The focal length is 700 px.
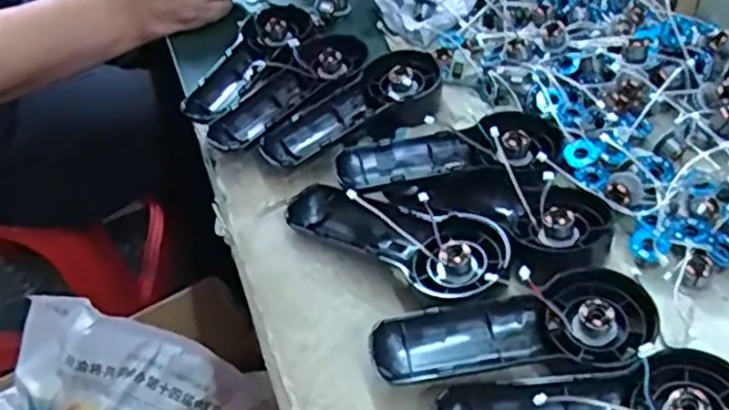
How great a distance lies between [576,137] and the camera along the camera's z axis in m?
0.48

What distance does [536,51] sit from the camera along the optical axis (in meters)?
0.54

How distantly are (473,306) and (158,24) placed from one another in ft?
1.39

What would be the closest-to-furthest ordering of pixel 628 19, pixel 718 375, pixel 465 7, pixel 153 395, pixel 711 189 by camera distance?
1. pixel 718 375
2. pixel 711 189
3. pixel 628 19
4. pixel 465 7
5. pixel 153 395

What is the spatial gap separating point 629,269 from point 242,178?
10.72 inches

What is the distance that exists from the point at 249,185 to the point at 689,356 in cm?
30.7

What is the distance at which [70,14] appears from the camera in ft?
2.09

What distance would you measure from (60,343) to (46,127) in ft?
0.83

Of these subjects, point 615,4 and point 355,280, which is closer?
point 355,280

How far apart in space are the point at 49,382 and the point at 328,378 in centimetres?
49.7

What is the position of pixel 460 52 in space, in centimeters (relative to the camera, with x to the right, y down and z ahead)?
(7.6, -12.1, 55.3)

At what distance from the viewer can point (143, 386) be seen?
0.77m

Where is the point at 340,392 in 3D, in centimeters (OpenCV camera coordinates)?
(-1.4, 10.5, 39.1)

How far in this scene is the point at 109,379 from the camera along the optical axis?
2.484 feet

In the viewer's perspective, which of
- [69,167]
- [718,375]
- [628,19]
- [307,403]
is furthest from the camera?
[69,167]

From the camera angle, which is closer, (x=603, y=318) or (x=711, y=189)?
(x=603, y=318)

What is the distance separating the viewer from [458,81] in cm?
55.5

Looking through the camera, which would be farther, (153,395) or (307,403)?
(153,395)

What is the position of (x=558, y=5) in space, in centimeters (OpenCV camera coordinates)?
(15.5, -15.9, 55.9)

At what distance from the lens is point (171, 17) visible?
64.0 cm

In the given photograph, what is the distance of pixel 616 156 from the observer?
47.0 centimetres

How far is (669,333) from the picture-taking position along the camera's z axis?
1.272 ft

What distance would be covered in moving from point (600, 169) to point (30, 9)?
514 millimetres
